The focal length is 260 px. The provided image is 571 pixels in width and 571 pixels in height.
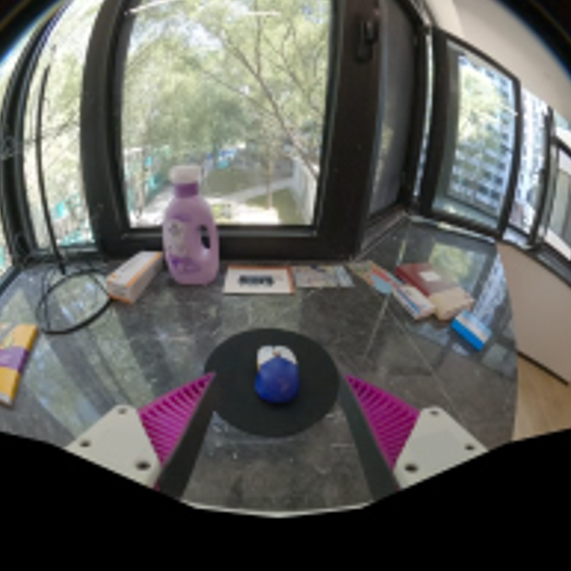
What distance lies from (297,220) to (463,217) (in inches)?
41.12

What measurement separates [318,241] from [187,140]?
0.428 m

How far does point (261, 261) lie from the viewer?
0.691m

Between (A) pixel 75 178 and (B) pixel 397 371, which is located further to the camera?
(A) pixel 75 178

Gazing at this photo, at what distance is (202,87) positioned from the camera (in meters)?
0.447

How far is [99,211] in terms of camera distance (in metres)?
0.544

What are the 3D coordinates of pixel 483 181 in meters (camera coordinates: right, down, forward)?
(1.087, -0.558, 0.998)

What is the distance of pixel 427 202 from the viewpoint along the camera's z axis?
1.124m

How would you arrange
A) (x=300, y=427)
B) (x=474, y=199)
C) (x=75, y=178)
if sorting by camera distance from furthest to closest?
(x=474, y=199)
(x=75, y=178)
(x=300, y=427)

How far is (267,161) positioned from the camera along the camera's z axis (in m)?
0.588

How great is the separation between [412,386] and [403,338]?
12.1 centimetres

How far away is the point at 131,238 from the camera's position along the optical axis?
60.9 cm

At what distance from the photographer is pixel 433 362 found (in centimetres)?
43.2

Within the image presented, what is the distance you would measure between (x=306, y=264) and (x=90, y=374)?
58.1 centimetres

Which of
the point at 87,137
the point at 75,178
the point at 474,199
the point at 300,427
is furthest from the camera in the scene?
the point at 474,199

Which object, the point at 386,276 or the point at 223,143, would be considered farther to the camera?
the point at 386,276

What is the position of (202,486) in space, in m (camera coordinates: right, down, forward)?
(-0.101, 0.252, 0.234)

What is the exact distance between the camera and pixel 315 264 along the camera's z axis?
703 millimetres

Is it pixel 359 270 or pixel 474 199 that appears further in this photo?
pixel 474 199

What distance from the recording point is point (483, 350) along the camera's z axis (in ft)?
1.487

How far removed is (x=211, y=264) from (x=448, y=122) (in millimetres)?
1233

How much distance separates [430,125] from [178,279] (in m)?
1.286

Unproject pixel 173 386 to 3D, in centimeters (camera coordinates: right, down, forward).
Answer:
(-17.6, 15.9, 35.9)
